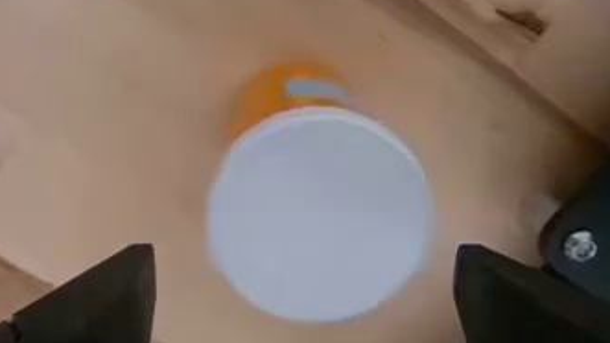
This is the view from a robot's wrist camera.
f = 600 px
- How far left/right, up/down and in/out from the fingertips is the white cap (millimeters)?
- Right by 2 millimetres, up by 9 millimetres and forward by 7 millimetres.
